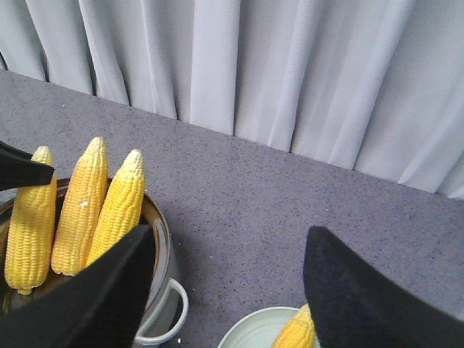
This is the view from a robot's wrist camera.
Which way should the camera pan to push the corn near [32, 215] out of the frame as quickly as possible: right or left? right
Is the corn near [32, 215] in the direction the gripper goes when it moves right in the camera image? no
